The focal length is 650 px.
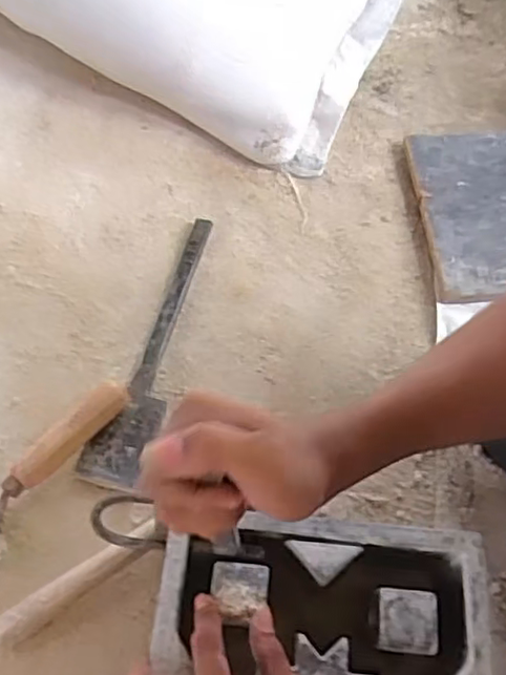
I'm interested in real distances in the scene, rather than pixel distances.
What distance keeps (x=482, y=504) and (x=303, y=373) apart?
213mm

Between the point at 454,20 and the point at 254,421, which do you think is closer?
the point at 254,421

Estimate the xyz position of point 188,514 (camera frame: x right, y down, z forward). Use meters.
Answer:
(-0.033, 0.091, 0.349)

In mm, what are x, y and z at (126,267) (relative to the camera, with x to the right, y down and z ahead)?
(-145, -83, 751)

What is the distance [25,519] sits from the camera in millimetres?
620

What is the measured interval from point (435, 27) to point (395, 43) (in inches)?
3.51

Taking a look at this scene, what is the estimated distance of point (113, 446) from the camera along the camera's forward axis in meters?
0.642

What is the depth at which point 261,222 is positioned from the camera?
78.6 centimetres

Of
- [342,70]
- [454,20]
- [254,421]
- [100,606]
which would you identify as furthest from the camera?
[454,20]

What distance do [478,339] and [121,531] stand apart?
0.329 m

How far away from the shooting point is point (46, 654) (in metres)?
0.576

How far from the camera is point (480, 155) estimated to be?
0.826m

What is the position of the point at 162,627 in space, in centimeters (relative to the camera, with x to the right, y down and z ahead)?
(-6.1, 19.5, 45.8)

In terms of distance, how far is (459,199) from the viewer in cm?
78.9

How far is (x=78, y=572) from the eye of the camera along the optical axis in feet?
1.879

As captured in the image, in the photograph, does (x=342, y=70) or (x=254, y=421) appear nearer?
(x=254, y=421)

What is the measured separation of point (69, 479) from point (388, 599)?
317mm

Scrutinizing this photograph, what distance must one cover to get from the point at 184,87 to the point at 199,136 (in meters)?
0.065

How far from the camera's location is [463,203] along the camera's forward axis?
2.583ft

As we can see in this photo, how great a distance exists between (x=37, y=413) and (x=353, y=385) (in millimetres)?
324

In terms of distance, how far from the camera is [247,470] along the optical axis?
1.041 feet

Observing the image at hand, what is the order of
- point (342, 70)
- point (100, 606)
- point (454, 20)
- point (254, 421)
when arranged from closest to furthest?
point (254, 421) < point (100, 606) < point (342, 70) < point (454, 20)
